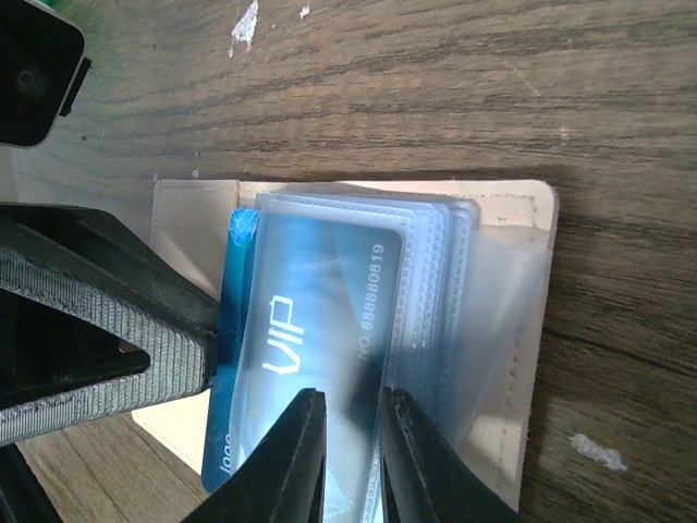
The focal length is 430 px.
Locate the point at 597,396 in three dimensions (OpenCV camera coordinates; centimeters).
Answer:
(4.8, 2.6, 8.1)

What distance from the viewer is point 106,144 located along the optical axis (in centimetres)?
22.7

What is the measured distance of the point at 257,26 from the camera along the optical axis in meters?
0.152

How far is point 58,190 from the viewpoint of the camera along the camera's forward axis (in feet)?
0.883

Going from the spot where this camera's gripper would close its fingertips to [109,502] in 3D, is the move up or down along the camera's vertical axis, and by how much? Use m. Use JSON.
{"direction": "down", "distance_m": 0.082}

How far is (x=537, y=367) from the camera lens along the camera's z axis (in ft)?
0.288

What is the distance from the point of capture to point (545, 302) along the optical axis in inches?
3.38

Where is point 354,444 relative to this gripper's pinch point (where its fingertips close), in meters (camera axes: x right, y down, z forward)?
(0.000, 0.008, 0.002)

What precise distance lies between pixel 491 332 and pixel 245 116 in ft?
0.378

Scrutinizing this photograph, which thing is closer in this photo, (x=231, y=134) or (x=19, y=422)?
(x=19, y=422)

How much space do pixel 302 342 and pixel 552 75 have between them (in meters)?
0.082

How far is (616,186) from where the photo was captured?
81mm

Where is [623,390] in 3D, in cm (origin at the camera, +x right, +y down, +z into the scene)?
(5.2, 2.4, 7.8)

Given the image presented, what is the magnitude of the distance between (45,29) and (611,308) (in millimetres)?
163

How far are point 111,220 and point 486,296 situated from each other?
0.427 ft

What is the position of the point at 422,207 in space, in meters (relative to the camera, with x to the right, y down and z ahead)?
(0.017, -0.012, 0.093)

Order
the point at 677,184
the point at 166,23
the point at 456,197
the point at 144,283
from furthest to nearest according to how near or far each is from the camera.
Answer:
1. the point at 166,23
2. the point at 144,283
3. the point at 456,197
4. the point at 677,184

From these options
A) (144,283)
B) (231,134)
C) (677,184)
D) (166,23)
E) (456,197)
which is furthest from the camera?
(166,23)

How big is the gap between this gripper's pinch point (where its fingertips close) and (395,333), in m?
0.021

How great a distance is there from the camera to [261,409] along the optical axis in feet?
0.367

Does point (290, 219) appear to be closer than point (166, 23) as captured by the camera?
Yes

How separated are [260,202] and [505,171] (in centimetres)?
6.3

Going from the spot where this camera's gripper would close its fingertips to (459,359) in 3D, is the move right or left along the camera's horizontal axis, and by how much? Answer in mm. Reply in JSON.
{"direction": "right", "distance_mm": 22}

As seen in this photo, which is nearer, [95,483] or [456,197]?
[456,197]

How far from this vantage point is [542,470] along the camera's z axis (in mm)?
86

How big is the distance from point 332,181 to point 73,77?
9.2 centimetres

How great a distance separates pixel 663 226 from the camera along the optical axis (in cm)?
7.6
